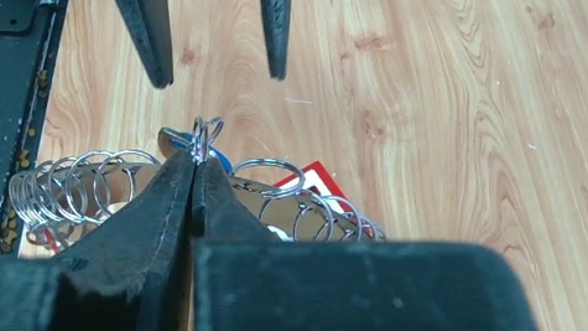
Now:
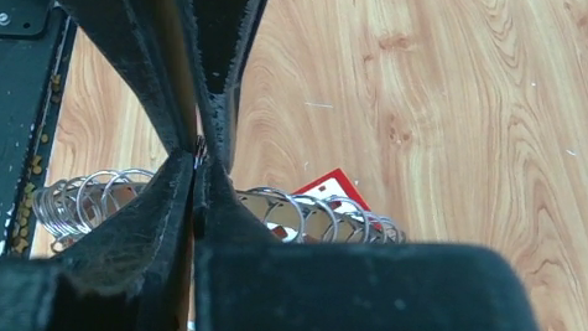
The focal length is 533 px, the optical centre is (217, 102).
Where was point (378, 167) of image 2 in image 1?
[354, 160]
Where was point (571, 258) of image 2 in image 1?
[530, 243]
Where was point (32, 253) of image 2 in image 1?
[22, 245]
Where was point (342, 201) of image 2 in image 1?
[322, 193]
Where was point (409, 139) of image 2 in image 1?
[383, 133]
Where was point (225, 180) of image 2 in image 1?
on the gripper
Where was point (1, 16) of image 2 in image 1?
out of view
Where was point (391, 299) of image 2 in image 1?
on the gripper
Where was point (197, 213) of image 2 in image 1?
on the gripper
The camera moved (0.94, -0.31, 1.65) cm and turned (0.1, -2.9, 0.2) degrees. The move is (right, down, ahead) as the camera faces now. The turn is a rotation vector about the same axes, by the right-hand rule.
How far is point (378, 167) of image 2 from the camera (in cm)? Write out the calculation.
Same point in image 1: (354, 160)
Lens distortion: small
Corrected for the turn = (354, 160) rotated by (-0.1, 2.9, -0.2) degrees = (383, 161)
Parallax in y = 161 - 167 = -6 px, too small to triangulate
Depth by eye ≈ 41.0 cm
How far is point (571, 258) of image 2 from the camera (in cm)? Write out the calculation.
Same point in image 1: (530, 243)
Lens distortion: small
Corrected for the turn = (530, 243) rotated by (-0.1, 2.9, -0.2) degrees = (568, 247)
Parallax in y = 247 - 258 = -11 px
Pixels from centre = 247 - 102 = 145 px
Depth = (focal length × move down - pixels from centre × move ahead) / parallax = (533 × (-0.31) - 145 × 1.65) / (-11) = (-165.23 - 239.25) / (-11) = -404.48 / (-11) = 36.8 cm
